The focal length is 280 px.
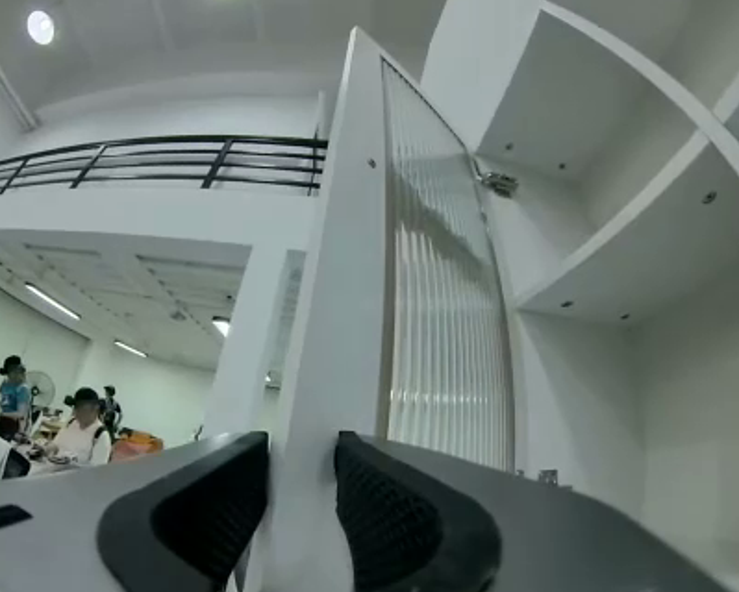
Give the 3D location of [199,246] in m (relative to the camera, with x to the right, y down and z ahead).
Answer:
(-1.072, -0.321, 1.549)

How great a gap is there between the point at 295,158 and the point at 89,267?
269.2cm

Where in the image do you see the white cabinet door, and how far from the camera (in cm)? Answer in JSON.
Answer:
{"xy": [347, 265], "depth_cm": 13.8}

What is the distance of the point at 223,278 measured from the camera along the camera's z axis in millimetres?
2387

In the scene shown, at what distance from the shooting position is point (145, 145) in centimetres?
203.1

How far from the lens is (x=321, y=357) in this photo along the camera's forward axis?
0.118 meters

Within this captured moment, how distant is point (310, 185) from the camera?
2.092 metres

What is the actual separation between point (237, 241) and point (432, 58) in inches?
69.05

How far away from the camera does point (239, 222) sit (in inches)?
61.62

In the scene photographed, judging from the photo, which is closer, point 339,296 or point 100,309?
point 339,296

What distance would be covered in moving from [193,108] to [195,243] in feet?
8.518

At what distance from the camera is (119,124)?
7.821ft

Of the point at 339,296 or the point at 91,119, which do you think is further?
the point at 91,119

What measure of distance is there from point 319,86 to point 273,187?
1890mm

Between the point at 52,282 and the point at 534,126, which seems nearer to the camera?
the point at 534,126

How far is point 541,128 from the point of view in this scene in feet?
1.399

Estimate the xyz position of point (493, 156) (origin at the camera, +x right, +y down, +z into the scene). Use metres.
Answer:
(0.234, -0.250, 0.481)

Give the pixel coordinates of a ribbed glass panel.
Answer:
[441,319]

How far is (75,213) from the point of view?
1.376m
